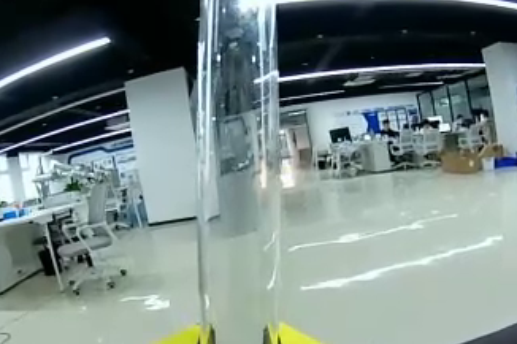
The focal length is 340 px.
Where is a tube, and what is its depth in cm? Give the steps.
Pixel: (240, 107)
Endpoints: (199, 164), (279, 164)
Apparent span = 279 - 199 = 80 px
Real span: about 2.0 cm
Distance from the camera = focal length * real span / apparent span = 340 * 2.0 / 80 = 8.5 cm
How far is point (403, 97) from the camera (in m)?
5.478
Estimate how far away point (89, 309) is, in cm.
226.0
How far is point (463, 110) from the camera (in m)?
5.385
